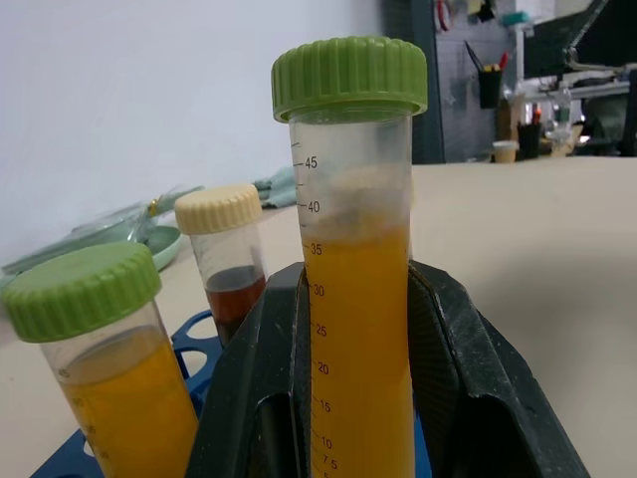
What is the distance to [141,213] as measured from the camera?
45.1cm

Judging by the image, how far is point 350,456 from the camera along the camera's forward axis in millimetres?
95

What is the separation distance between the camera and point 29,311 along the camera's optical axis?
0.084 metres

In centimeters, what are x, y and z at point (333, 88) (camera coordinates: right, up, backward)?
(0.3, 2.9, -7.3)

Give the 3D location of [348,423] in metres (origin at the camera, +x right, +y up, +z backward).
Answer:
(0.007, -0.043, -0.093)

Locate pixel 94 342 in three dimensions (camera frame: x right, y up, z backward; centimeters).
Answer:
(-5.4, -2.4, -9.2)

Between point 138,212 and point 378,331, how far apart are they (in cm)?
42.7

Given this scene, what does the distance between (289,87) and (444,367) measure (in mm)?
60

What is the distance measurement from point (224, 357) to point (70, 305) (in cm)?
4.5

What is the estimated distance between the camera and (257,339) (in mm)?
68

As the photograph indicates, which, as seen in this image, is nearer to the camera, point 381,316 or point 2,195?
point 381,316

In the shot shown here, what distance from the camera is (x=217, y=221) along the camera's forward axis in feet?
0.487

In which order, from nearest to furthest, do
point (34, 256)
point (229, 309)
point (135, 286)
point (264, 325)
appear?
point (264, 325), point (135, 286), point (229, 309), point (34, 256)

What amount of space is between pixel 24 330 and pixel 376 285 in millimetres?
77

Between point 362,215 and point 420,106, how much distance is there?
0.026 meters

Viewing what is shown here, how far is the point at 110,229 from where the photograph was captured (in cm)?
42.3

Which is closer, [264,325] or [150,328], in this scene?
[264,325]

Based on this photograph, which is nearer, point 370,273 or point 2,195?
point 370,273

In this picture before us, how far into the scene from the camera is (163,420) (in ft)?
0.357

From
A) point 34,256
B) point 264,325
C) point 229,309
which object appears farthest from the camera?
point 34,256

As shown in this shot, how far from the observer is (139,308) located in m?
0.099

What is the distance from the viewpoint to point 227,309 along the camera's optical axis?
16.5cm

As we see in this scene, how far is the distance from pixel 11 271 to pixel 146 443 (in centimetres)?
41.5
